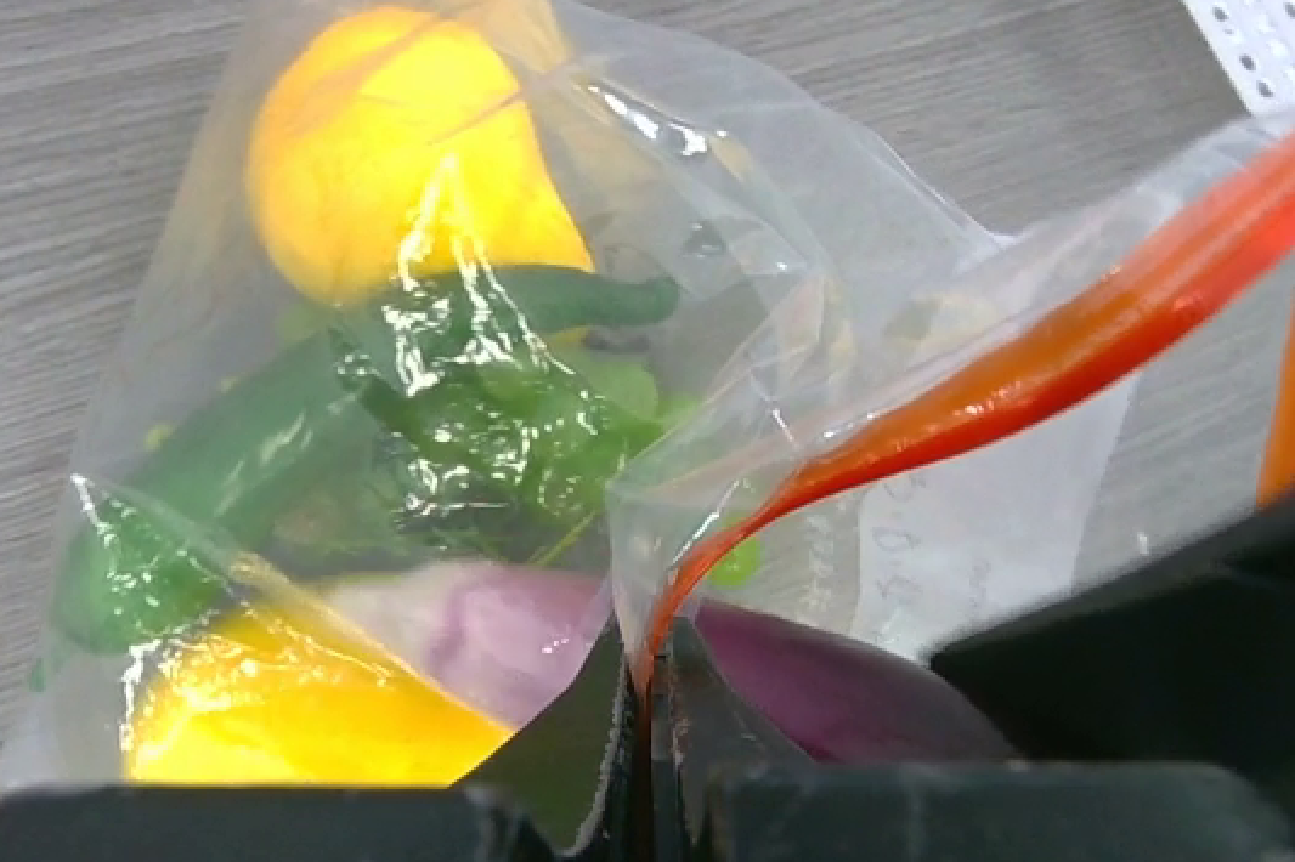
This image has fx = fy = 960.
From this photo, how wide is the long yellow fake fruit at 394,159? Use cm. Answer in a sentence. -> To fit around the long yellow fake fruit at 394,159, the fingers should spread 7.6 cm.
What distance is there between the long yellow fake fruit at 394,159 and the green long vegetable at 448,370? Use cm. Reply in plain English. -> Straight-line distance, the long yellow fake fruit at 394,159 to the green long vegetable at 448,370: 5.6 cm.
